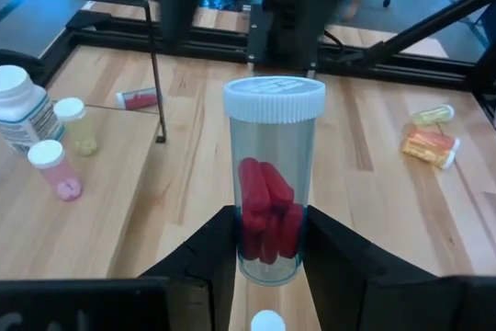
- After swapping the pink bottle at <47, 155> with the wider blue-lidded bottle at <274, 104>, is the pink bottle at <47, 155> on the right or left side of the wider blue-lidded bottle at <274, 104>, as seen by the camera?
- Right.
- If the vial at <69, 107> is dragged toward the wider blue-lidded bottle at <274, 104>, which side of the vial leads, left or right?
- Right.
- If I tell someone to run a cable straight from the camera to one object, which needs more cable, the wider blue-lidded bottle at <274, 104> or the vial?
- The vial.
